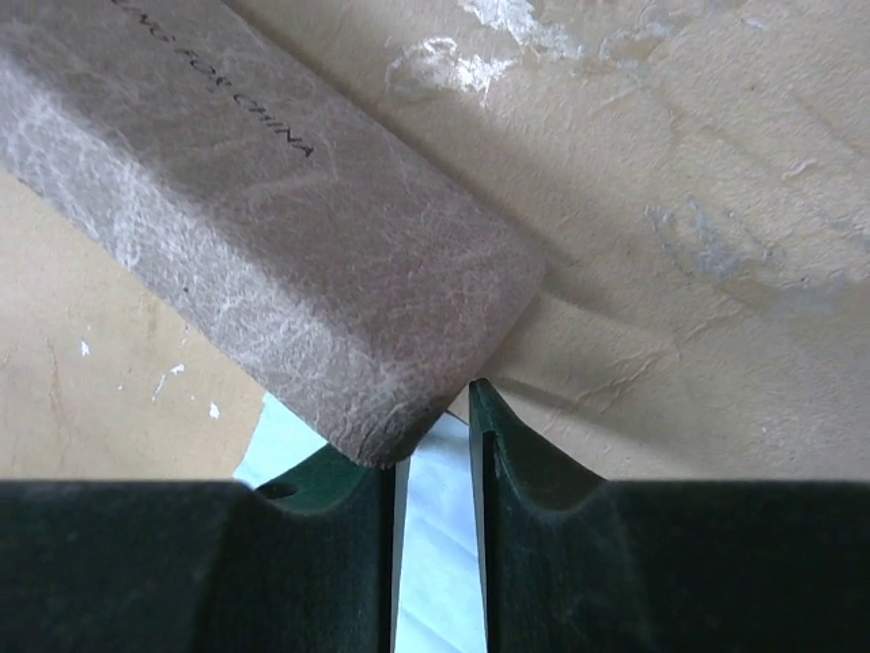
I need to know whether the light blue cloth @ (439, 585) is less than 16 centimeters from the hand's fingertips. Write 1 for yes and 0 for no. 1
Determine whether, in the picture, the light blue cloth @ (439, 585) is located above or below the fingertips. below
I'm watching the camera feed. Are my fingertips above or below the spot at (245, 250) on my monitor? below
